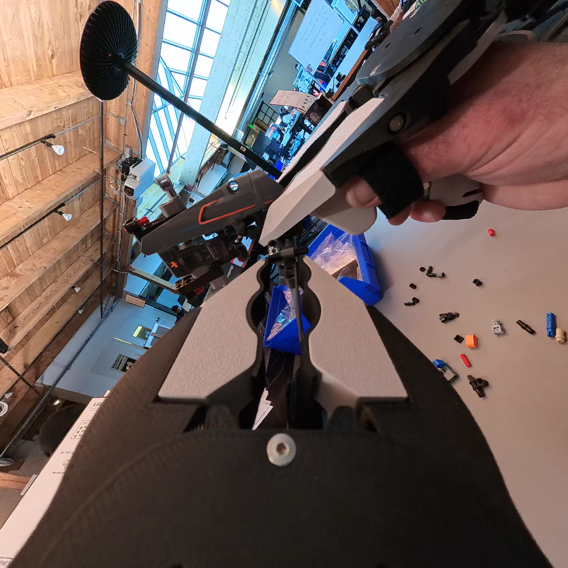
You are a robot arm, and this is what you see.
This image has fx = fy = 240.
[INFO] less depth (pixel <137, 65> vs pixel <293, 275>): pixel <293, 275>
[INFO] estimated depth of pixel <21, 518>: 0.322 m
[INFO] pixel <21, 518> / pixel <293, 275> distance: 0.518 m
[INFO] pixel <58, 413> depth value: 1.450 m
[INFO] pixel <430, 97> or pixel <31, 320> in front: pixel <430, 97>
